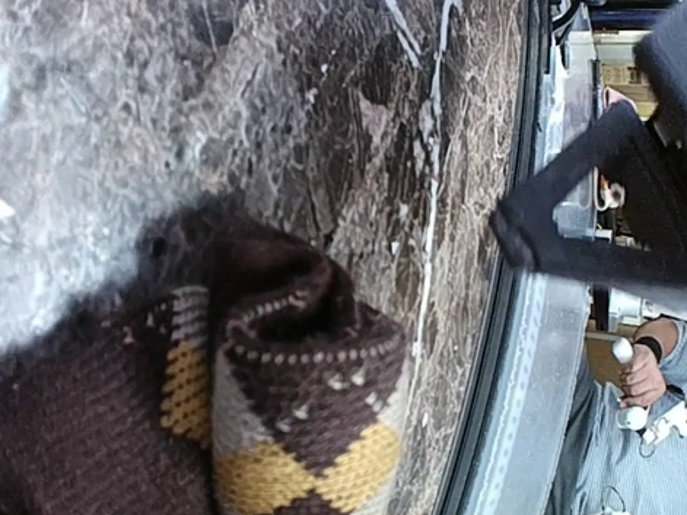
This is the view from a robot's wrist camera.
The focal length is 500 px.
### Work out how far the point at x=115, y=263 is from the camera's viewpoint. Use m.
around 0.068 metres

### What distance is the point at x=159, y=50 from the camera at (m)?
around 0.072 metres

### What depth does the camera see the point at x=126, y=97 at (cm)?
around 6.7 centimetres

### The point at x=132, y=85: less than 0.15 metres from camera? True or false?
true

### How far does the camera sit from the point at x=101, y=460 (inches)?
around 2.1 inches

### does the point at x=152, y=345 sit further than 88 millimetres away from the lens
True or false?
false

